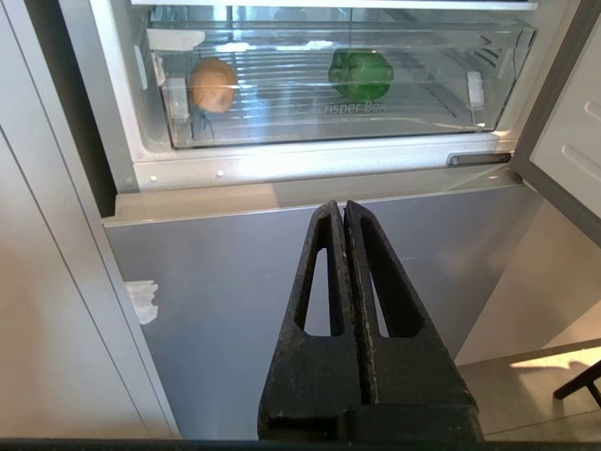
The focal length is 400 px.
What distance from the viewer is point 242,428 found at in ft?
2.964

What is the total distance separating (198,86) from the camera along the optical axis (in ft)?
1.591

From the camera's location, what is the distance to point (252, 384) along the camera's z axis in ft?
2.510

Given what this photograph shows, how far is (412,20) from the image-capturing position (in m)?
0.478

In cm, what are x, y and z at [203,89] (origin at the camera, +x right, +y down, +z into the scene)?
(-11.8, -16.4, 48.8)

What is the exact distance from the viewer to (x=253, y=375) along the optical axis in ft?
2.434

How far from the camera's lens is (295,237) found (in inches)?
21.38

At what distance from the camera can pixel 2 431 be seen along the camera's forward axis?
83.2 cm

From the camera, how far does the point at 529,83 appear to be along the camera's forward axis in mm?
535

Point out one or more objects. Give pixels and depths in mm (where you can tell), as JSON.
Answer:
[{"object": "fridge drawer", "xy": [407, 122]}, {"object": "tan potato", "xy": [213, 84], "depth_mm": 488}, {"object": "green bell pepper", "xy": [360, 74]}]

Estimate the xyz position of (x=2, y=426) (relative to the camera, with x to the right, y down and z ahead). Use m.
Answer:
(-0.622, 0.421, 0.841)
